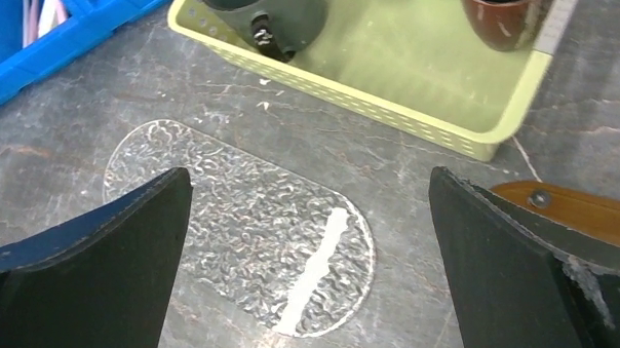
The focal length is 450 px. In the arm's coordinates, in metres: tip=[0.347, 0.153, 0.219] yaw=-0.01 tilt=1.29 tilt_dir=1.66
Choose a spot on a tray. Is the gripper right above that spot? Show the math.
Tray: pixel (398, 64)
Going straight down, the gripper lands at: (406, 244)
Offset right in the picture ≈ 0.006 m
Offset up in the picture ≈ 0.148 m
Picture right, in the arm's axes = (cos(yaw), sin(yaw)) = (cos(-0.01), sin(-0.01)) = (1.000, -0.010)
Picture up, in the arm's axes = (-sin(yaw), cos(yaw)) = (0.010, 1.000)
Move = offset right × picture right + offset up × picture up = 0.006 × (1.000, -0.010) + 0.148 × (0.010, 1.000) = (0.007, 0.148) m
Target = tip + move = (0.347, 0.153) + (0.007, 0.148) = (0.354, 0.301) m
Distance to move = √(0.007² + 0.148²) = 0.148 m
Lined up (within 0.02 m)? 0.148 ≥ 0.02, so no
